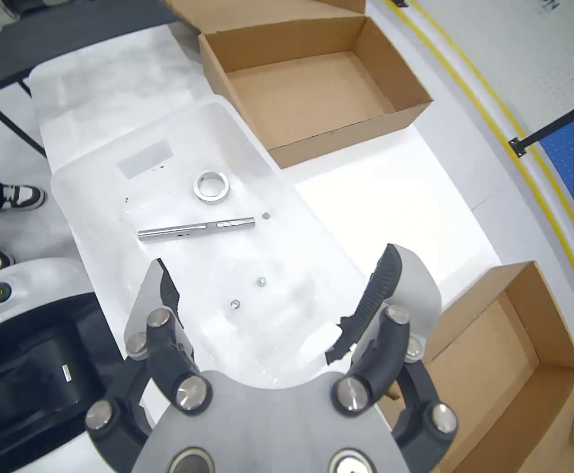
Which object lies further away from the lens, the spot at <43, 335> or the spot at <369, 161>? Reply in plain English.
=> When the spot at <43, 335> and the spot at <369, 161> are compared by camera distance, the farther is the spot at <43, 335>.
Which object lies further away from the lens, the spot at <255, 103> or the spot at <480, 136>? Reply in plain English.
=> When the spot at <255, 103> and the spot at <480, 136> are compared by camera distance, the farther is the spot at <480, 136>.
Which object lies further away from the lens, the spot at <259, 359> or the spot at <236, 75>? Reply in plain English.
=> When the spot at <259, 359> and the spot at <236, 75> are compared by camera distance, the farther is the spot at <236, 75>.
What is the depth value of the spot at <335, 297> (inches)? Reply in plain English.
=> Seen from the camera, the spot at <335, 297> lies at a depth of 12.0 in.
